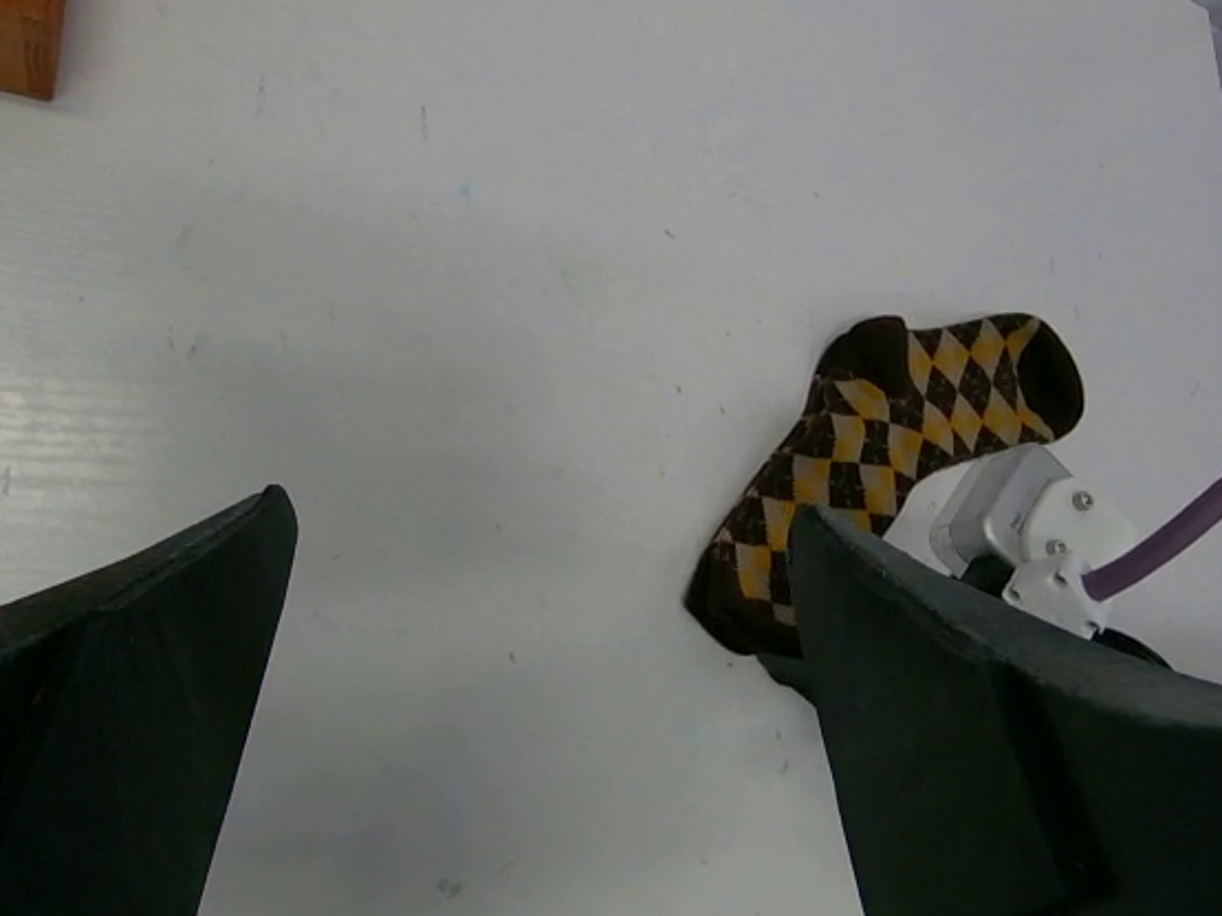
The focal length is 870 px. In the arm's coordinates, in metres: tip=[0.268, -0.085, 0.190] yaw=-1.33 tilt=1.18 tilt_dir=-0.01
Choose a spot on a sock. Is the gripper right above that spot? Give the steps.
Sock: at (908, 404)
Spot straight below the gripper: (294, 565)
Error right in the picture ≈ 0.306 m
Error up in the picture ≈ 0.097 m
Picture right, in the arm's axes = (cos(yaw), sin(yaw)) = (cos(-1.33), sin(-1.33)) = (0.238, -0.971)
Picture up, in the arm's axes = (-sin(yaw), cos(yaw)) = (0.971, 0.238)
Move = error right * picture right + error up * picture up = 0.306 * (0.238, -0.971) + 0.097 * (0.971, 0.238) = (0.167, -0.274) m
Goal = tip + move = (0.268, -0.085) + (0.167, -0.274) = (0.435, -0.359) m
Length of the move = sqrt(0.167^2 + (-0.274)^2) = 0.321 m
Lined up (within 0.02 m)? 0.321 >= 0.02, so no
